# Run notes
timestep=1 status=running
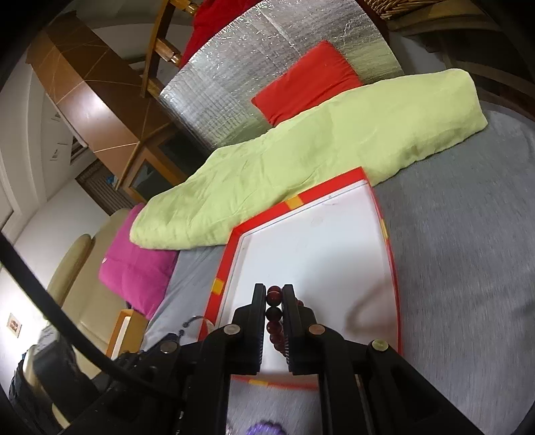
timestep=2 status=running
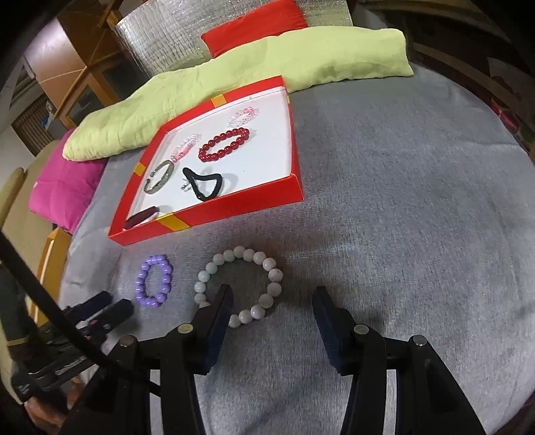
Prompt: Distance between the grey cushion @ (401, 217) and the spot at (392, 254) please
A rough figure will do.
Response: 32 millimetres

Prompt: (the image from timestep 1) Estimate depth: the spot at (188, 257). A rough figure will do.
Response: 534 millimetres

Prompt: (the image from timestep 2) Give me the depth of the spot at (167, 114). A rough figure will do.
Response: 321 millimetres

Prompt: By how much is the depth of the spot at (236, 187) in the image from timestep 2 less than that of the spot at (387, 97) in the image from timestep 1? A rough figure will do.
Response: 37 millimetres

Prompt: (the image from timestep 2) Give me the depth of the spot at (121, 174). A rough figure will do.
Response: 376 millimetres

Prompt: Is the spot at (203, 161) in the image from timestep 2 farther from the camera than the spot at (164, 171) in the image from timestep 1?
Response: no

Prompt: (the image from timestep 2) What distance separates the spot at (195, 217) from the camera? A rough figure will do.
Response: 183 millimetres

